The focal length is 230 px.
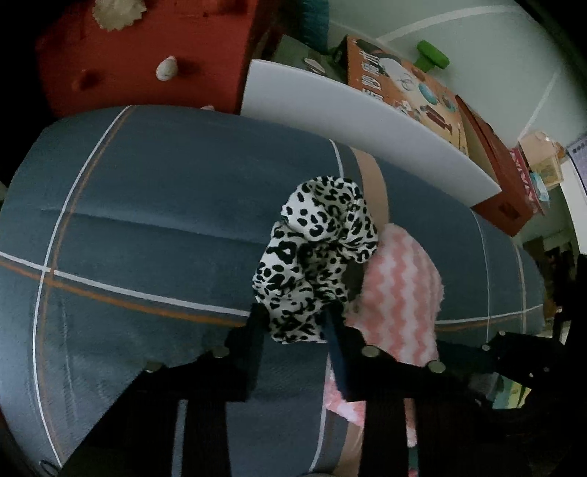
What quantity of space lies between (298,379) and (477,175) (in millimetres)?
336

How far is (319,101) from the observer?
0.177 meters

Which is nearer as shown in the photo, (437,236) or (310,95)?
(310,95)

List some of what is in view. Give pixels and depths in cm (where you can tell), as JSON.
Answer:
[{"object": "white foam board", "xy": [367, 135], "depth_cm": 20.5}, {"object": "fluffy pink-and-white zigzag cloth", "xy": [399, 293], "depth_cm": 12.9}, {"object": "orange printed box", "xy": [403, 87], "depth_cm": 22.6}, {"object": "red felt bag", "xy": [147, 55]}, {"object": "blue-grey checked sheet", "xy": [165, 201], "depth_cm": 12.1}, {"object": "black-and-white leopard-print scrunchie", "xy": [316, 249], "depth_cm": 11.6}]

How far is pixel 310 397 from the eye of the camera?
118 mm

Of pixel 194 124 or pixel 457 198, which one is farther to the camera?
pixel 457 198

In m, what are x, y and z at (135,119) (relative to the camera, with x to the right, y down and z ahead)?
(-0.132, -0.112, 0.130)

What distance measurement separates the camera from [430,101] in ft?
0.783

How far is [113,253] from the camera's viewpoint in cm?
10.1

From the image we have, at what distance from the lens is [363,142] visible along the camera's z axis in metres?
0.213

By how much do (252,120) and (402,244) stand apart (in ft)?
0.510

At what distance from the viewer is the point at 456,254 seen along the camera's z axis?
19.9 cm

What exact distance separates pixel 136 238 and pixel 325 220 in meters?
0.108

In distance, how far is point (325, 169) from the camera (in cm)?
16.8

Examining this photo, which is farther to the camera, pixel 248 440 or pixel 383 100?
pixel 383 100

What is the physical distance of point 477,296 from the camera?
7.77 inches

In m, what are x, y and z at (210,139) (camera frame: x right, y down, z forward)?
(-0.062, -0.085, 0.146)

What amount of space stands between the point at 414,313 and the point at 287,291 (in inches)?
3.24
